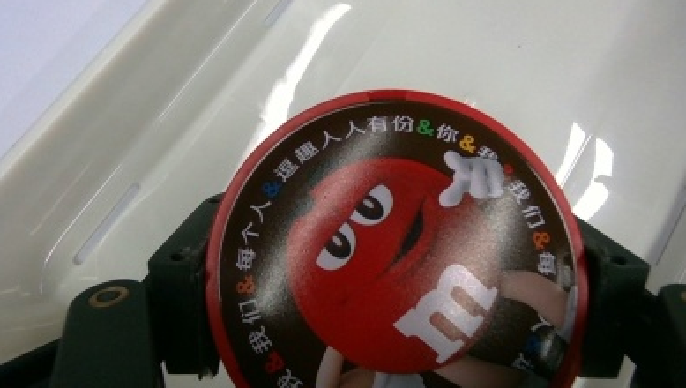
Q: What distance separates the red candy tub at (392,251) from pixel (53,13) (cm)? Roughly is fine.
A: Roughly 18cm.
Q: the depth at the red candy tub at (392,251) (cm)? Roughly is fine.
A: Roughly 7cm.
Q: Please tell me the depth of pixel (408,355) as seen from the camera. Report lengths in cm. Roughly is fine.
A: Roughly 6cm.
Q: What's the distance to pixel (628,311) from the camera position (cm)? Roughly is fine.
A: Roughly 7cm.
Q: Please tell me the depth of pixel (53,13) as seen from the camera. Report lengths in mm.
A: Roughly 159mm.
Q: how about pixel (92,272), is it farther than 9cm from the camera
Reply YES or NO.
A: YES.
